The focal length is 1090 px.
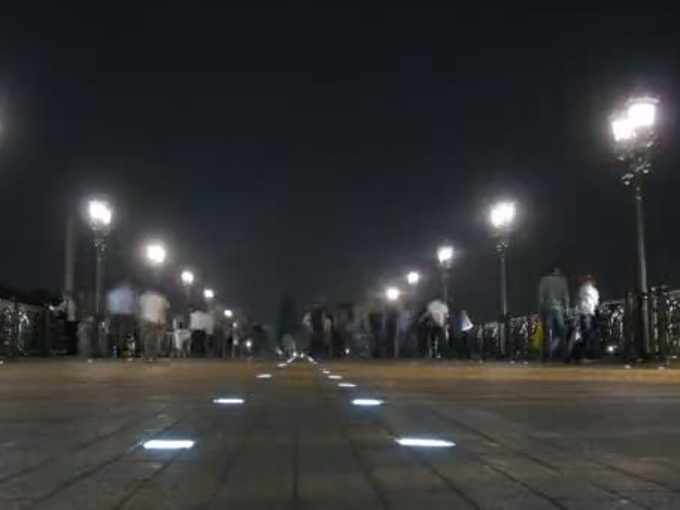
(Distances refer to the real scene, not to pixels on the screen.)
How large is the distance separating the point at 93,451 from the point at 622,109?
836 inches

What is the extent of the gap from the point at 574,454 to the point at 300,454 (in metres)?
1.22

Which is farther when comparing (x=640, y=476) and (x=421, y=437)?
(x=421, y=437)

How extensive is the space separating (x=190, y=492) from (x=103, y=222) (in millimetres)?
30286

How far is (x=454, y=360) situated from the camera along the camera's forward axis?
32092 mm

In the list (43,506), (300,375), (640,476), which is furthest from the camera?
(300,375)

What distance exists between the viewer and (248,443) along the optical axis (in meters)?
5.20

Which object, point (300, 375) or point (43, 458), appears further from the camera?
point (300, 375)

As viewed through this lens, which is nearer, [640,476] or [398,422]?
[640,476]

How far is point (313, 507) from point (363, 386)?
7.98 metres

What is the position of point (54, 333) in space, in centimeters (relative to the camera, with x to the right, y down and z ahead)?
(-838, 230, 3177)

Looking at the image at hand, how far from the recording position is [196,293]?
74.7 meters

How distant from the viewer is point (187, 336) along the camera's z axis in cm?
3480

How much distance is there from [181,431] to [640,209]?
64.0ft

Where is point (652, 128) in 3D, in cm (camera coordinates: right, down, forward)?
(678, -274, 2383)

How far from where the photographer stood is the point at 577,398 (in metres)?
9.15

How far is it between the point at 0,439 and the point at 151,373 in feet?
33.2

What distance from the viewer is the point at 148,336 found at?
79.6ft

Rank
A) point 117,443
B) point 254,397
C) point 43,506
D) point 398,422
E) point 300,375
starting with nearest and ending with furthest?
point 43,506, point 117,443, point 398,422, point 254,397, point 300,375

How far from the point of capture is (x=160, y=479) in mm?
3932

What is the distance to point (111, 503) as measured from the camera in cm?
341

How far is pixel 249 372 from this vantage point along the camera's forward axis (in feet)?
53.6

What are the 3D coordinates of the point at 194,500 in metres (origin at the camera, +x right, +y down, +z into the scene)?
(-0.47, 0.79, 3.49)
